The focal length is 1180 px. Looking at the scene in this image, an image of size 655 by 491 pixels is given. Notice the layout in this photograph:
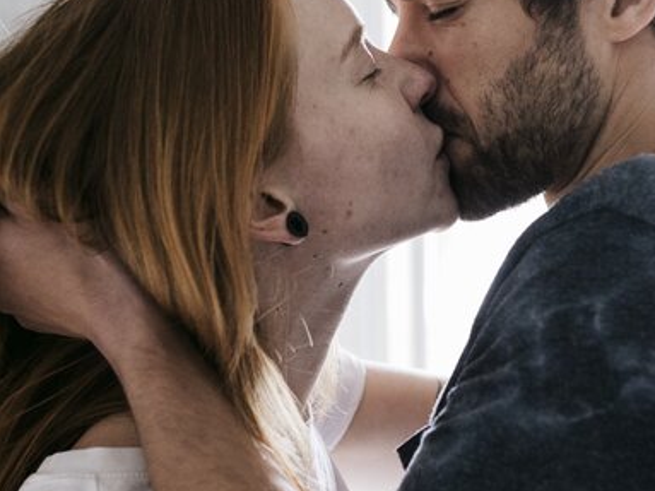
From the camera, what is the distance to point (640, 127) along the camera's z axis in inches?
40.5

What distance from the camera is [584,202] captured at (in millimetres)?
757

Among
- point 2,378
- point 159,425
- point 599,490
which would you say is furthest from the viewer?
point 2,378

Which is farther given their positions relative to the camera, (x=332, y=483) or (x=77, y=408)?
(x=332, y=483)

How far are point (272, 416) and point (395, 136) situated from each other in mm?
271

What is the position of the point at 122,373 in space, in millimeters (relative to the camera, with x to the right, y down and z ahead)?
(-152, 95, 902)

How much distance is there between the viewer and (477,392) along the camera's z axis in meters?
0.73

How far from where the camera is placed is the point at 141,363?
2.95ft

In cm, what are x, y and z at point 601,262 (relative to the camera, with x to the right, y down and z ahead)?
(17, 1, 72)

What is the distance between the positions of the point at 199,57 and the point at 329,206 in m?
0.20

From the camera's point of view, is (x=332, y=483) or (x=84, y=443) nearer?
(x=84, y=443)

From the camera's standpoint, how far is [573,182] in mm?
1092

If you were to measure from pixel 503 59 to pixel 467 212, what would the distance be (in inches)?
6.4

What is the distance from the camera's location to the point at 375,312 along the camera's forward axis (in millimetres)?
2890

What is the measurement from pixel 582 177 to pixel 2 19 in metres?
1.59

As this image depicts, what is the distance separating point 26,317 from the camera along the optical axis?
98cm

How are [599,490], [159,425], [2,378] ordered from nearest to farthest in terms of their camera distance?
1. [599,490]
2. [159,425]
3. [2,378]

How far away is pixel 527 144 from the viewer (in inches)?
41.7

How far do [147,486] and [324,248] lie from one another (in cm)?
28

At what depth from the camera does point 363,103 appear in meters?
1.03

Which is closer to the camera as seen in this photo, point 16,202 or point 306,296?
point 16,202

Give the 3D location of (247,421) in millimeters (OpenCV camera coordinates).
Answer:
(-62, 137, 930)

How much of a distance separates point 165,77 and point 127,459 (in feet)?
0.93
